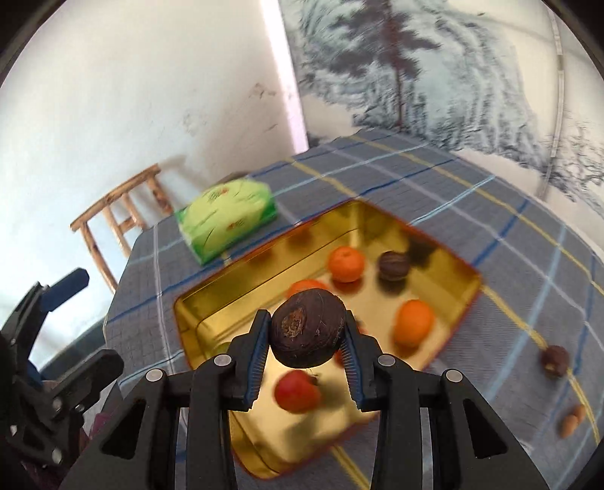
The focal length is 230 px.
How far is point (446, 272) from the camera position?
200mm

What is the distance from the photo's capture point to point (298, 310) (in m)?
0.11

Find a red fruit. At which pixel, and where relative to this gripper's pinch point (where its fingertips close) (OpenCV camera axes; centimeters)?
[297,390], offset (-0.5, 5.9, 1.5)

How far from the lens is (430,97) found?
0.48m

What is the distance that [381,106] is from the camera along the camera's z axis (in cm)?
62.1

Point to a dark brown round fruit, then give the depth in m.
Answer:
[308,328], 0.099 m

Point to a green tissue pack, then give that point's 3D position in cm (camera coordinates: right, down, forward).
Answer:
[228,222], at (-9.4, -4.1, 28.4)

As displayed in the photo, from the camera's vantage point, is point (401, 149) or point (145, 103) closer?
point (401, 149)

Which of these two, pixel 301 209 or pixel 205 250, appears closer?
pixel 205 250

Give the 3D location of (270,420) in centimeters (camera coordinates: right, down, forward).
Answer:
(-2.6, 13.3, 15.2)

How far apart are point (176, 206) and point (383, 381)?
3.421ft

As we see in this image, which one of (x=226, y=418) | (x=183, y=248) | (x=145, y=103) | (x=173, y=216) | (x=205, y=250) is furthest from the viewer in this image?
(x=145, y=103)

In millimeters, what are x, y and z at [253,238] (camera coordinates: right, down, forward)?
(-69, -23, 318)

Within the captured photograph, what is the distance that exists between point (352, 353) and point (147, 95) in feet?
3.29

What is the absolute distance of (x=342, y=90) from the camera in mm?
683

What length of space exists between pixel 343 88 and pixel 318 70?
0.456 feet

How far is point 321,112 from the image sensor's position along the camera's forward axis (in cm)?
83.5

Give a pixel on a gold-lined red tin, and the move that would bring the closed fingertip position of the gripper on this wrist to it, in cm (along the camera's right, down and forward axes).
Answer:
[211,313], offset (-9.9, 2.6, 10.2)

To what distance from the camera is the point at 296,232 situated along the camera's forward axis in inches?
9.51

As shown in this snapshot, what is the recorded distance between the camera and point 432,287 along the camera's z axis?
0.22 m

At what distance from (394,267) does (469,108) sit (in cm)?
57.4
